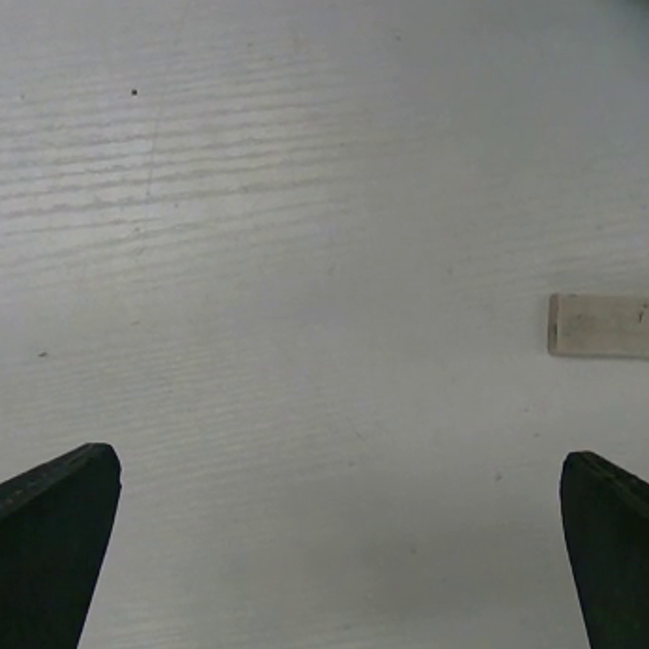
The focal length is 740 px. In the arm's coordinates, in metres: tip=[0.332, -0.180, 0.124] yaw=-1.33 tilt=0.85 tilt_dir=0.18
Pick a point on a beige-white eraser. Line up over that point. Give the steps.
Beige-white eraser: pixel (588, 325)
Where the gripper would land: (324, 418)
Offset right in the image ≈ 0.087 m
Offset up in the image ≈ 0.032 m
Image right, in the arm's axes = (cos(yaw), sin(yaw)) = (cos(-1.33), sin(-1.33)) = (0.238, -0.971)
Image up, in the arm's axes = (-sin(yaw), cos(yaw)) = (0.971, 0.238)
Move = offset right × image right + offset up × image up = 0.087 × (0.238, -0.971) + 0.032 × (0.971, 0.238) = (0.052, -0.077) m
Goal = tip + move = (0.332, -0.180) + (0.052, -0.077) = (0.384, -0.257) m
Length of the move = √(0.052² + (-0.077)²) = 0.093 m
Lined up already (within 0.02 m)? 0.093 ≥ 0.02, so no
